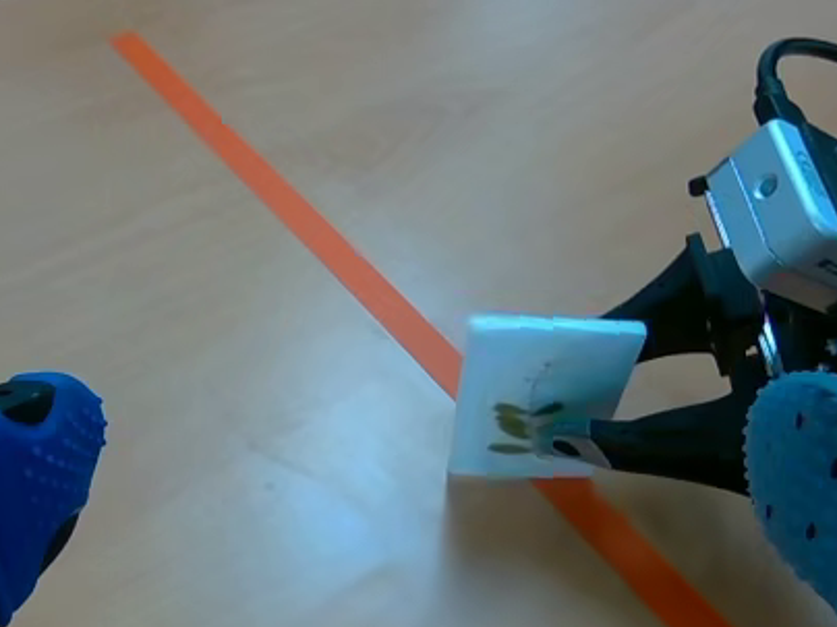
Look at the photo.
For a two-finger grasp, how wide is the card in centimetres? Digits only.
6.0

